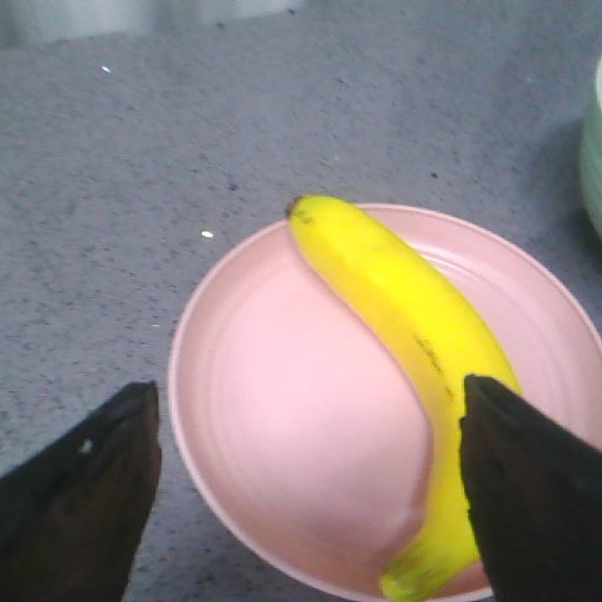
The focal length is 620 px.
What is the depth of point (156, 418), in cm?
11.0
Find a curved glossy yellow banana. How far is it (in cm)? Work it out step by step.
Location: (432, 331)
Edge pixels: (383, 226), (469, 563)
Span in pixels = sqrt((469 - 383)^2 + (563 - 226)^2) = 348 px
True span: about 15.2 cm
Distance = focal length * true span / span in pixels = 620 * 15.2 / 348 = 27.1 cm
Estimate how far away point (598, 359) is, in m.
0.292
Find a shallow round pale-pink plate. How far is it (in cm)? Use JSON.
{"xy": [299, 420], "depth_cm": 28.7}
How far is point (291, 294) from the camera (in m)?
0.332
